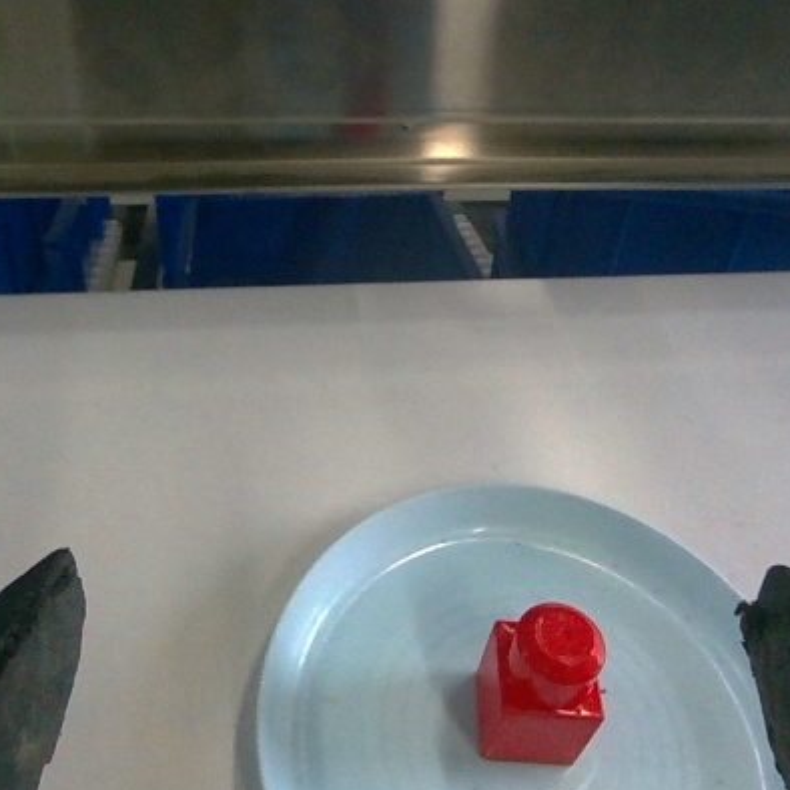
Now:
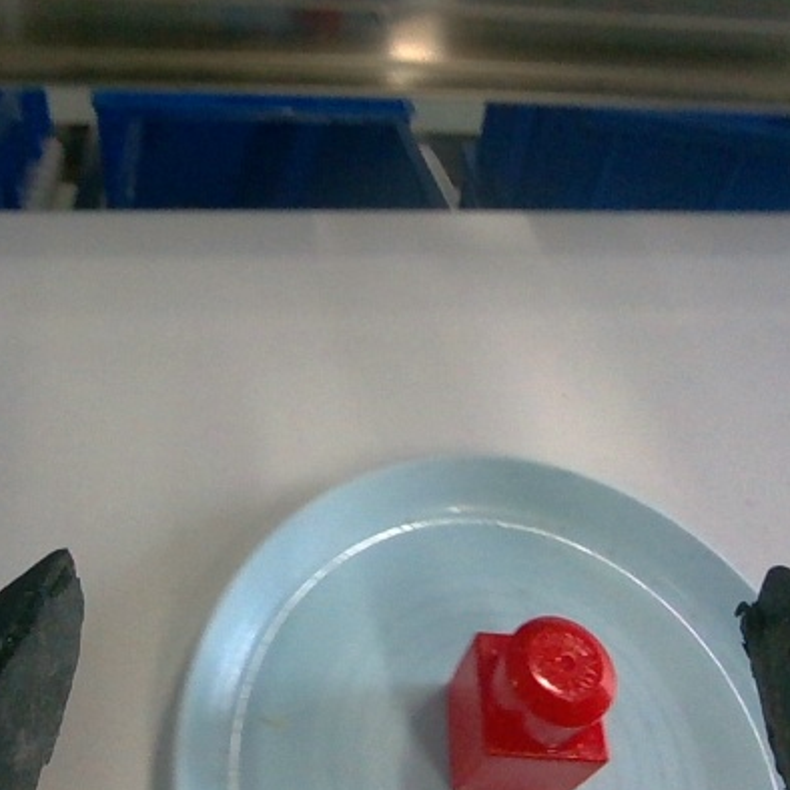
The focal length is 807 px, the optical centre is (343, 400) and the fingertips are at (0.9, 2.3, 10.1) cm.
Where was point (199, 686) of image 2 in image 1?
[272, 672]
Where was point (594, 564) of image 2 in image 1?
[601, 575]
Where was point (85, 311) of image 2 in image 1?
[151, 373]
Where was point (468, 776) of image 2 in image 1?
[492, 739]
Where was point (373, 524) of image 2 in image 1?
[411, 543]
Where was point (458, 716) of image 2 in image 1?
[483, 692]
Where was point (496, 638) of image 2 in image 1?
[511, 624]
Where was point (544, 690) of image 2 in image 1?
[547, 656]
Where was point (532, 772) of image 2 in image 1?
[543, 731]
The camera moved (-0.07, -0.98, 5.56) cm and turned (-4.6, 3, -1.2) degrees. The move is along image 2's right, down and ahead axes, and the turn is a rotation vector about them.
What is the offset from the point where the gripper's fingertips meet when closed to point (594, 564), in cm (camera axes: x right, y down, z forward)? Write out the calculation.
Same point in image 1: (601, 575)
Lens distortion: small
With the camera's turn undone = (601, 575) rotated by (4.6, -3, 1.2) degrees = (549, 511)
Disparity in y = 511 − 564 = -53 px
Pixels from centre = 511 − 400 = 111 px
Depth = (focal length × move down − pixels from centre × move ahead) ÷ disparity = (807 × (-0.98) − 111 × 5.56) ÷ (-53) = (-790.86 − 617.16) ÷ (-53) = -1408.02 ÷ (-53) = 26.6 cm
Right of the camera = (x − centre x) × depth ÷ focal length = (594 − 343) × 26.6 ÷ 807 = 8.3 cm
Down from the camera = (y − centre y) × depth ÷ focal length = (564 − 400) × 26.6 ÷ 807 = 5.4 cm
From the fingertips = (right, down, depth) − fingertips = (8.3, 5.4, 26.6) − (0.9, 2.3, 10.1) = (7.4, 3.1, 16.5) cm
Would closing now pinch that exact spot? no
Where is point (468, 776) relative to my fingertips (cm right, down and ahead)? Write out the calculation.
Same point in image 1: (492, 739)
Lens distortion: small
With the camera's turn undone = (492, 739) rotated by (4.6, -3, 1.2) degrees = (439, 665)
Disparity in y = 665 − 776 = -111 px
Pixels from centre = 665 − 400 = 265 px
Depth = (focal length × move down − pixels from centre × move ahead) ÷ disparity = (807 × (-0.98) − 265 × 5.56) ÷ (-111) = (-790.86 − 1473.4) ÷ (-111) = -2264.26 ÷ (-111) = 20.4 cm
Right of the camera = (x − centre x) × depth ÷ focal length = (468 − 343) × 20.4 ÷ 807 = 3.2 cm
Down from the camera = (y − centre y) × depth ÷ focal length = (776 − 400) × 20.4 ÷ 807 = 9.5 cm
From the fingertips = (right, down, depth) − fingertips = (3.2, 9.5, 20.4) − (0.9, 2.3, 10.1) = (2.3, 7.2, 10.3) cm
Would closing now pinch that exact spot? no
